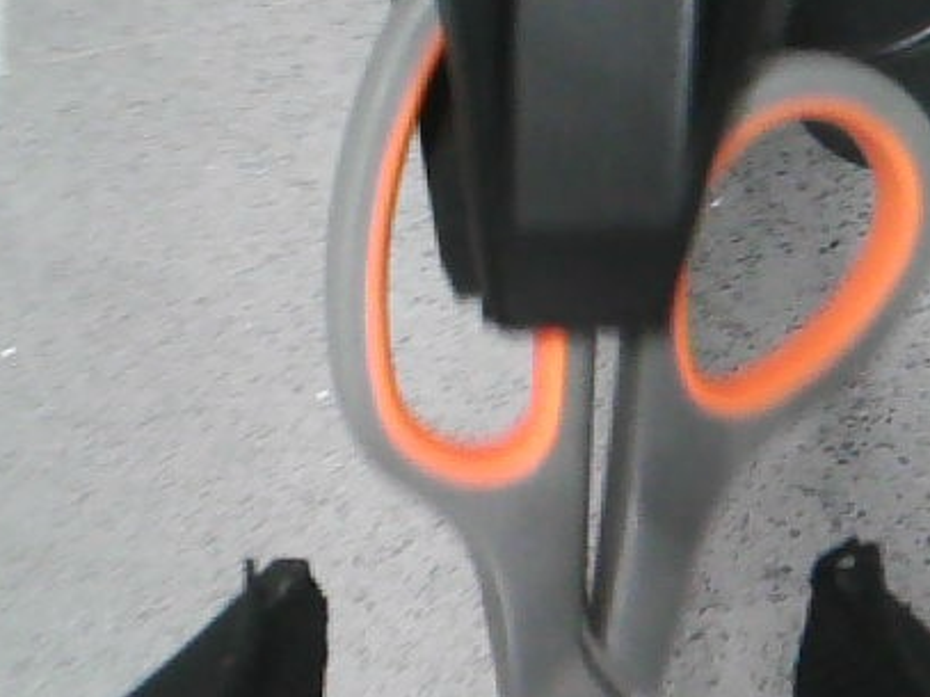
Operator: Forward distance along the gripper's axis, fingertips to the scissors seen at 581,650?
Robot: ~5mm
